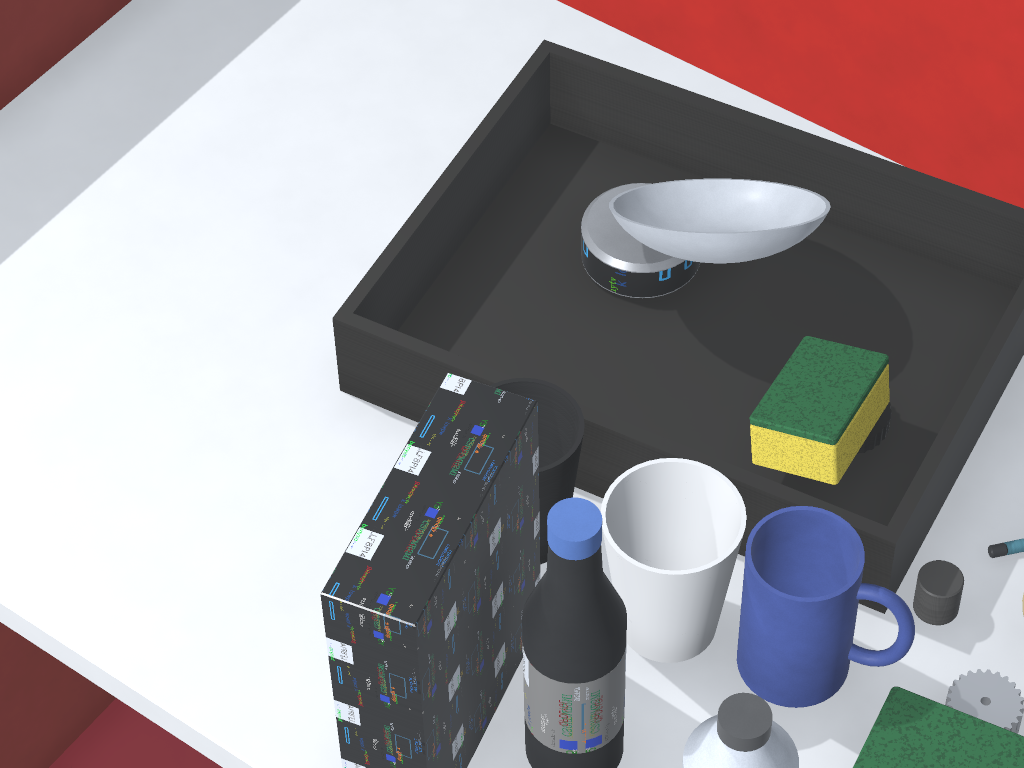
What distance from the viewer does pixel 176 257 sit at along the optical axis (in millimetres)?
1881

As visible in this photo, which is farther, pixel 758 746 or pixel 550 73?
pixel 550 73

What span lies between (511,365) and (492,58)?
1.008ft

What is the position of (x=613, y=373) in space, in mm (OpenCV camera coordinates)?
(69, -7, 1802)

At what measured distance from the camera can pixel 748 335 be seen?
1.821 metres

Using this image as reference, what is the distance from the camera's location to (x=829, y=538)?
1.600m

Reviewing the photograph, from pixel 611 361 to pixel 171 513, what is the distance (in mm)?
316

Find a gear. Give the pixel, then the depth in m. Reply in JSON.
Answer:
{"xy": [988, 699], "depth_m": 1.612}

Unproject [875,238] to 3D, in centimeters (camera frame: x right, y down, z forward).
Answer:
(25.7, -10.3, 187.3)

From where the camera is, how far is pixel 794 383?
171.5cm

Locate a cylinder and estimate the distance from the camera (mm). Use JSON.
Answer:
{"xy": [938, 592], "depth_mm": 1646}

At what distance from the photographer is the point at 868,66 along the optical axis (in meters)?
2.085

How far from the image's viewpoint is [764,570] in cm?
162.3

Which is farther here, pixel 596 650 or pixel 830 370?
pixel 830 370

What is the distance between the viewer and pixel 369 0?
6.727 ft

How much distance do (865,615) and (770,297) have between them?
270 millimetres

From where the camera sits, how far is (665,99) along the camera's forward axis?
6.158 ft

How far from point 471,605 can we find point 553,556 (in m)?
0.076

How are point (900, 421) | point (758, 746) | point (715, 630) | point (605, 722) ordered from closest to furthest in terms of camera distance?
point (758, 746) → point (605, 722) → point (715, 630) → point (900, 421)
